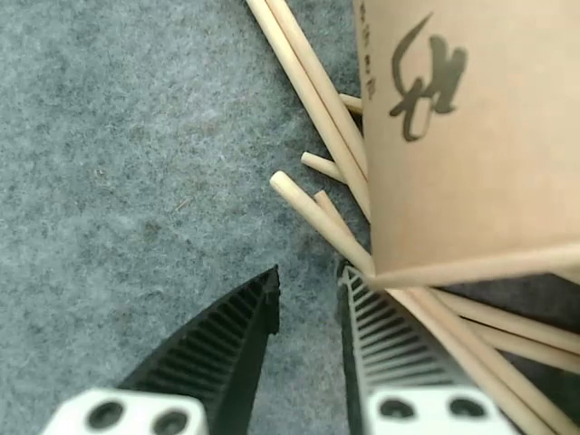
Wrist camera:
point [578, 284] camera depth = 0.118 m.
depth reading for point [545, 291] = 0.122 m.
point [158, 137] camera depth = 0.146 m.
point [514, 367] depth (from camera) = 0.115 m.
